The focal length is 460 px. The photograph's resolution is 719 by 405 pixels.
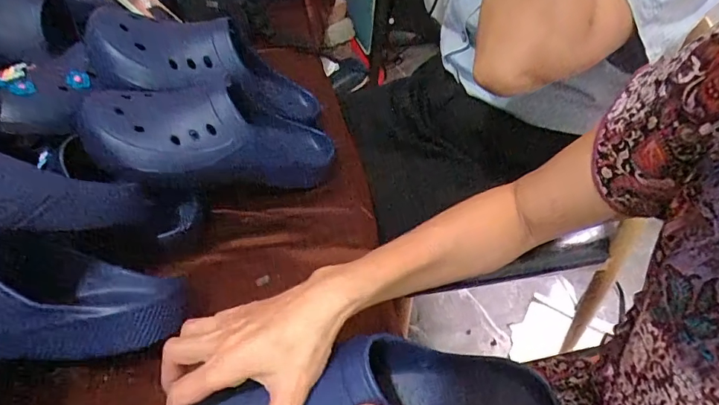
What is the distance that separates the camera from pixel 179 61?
1.895ft

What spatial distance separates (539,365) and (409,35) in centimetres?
189.0

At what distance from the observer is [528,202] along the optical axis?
1.300 ft

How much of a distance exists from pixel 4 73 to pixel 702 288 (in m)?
0.729

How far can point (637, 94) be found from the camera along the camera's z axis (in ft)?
0.997

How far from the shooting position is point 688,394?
24.3 cm

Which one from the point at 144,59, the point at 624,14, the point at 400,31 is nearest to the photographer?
the point at 624,14

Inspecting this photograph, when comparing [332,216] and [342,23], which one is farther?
[342,23]

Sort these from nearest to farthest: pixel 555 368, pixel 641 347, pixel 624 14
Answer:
pixel 641 347
pixel 624 14
pixel 555 368

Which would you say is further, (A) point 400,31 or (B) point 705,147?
(A) point 400,31

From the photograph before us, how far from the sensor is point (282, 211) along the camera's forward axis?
0.585 m

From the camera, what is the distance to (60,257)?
45.8 cm

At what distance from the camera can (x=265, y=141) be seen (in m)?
0.563

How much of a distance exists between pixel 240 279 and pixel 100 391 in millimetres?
162

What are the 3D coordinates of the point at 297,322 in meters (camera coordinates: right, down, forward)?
(-0.042, 0.082, 0.311)

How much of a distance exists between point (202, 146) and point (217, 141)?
0.059ft

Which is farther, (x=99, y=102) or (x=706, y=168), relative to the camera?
(x=99, y=102)

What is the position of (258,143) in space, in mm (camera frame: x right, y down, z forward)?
(-123, -72, 556)

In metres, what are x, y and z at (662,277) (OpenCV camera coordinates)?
(0.177, 0.044, 0.267)

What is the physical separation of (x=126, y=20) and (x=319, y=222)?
36.5 cm

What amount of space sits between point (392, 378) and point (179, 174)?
1.052 ft

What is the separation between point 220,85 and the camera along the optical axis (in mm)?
546

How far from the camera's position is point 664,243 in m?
0.289
